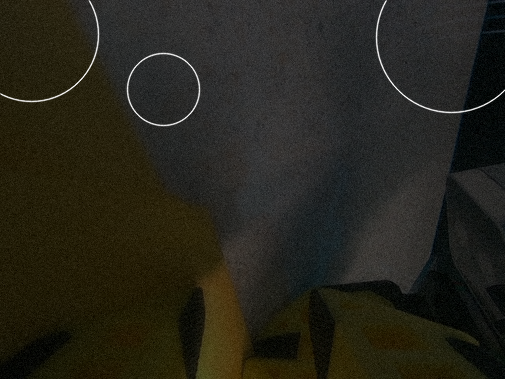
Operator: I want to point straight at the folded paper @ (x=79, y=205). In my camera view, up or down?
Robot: Up.
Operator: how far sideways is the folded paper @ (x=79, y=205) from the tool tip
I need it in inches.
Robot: Left by 1.5 in.
